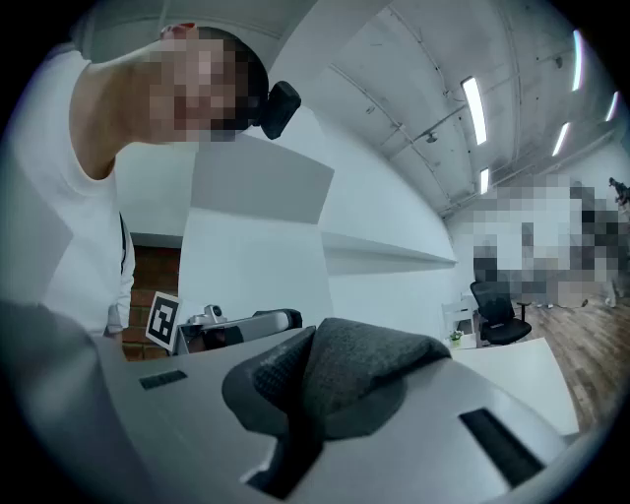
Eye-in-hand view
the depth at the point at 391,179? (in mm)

about 1618 mm

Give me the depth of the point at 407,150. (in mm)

about 1916 mm

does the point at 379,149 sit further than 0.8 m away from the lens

yes

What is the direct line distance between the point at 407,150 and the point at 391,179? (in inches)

about 38.9 in

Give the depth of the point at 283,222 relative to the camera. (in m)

about 0.470 m

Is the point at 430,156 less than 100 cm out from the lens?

no

